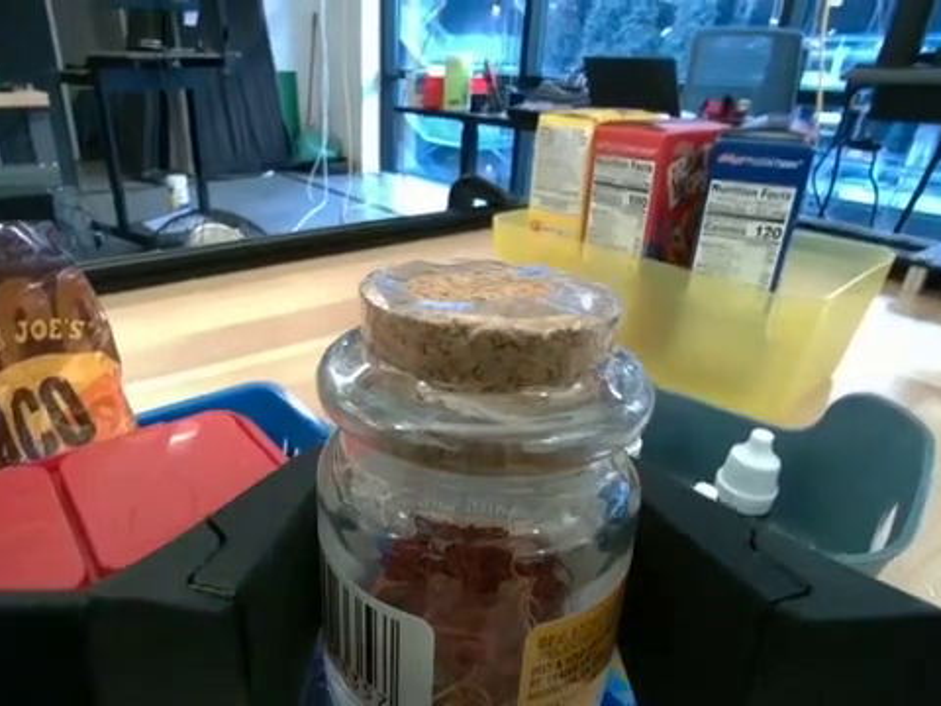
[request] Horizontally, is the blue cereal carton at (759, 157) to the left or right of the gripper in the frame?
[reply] Right
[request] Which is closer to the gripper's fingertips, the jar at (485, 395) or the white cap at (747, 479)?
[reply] The jar
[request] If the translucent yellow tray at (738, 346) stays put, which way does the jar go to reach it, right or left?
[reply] Right
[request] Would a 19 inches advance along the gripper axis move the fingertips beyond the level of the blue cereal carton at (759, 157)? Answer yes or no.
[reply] Yes
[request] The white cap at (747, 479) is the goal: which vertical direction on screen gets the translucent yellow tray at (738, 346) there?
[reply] Down
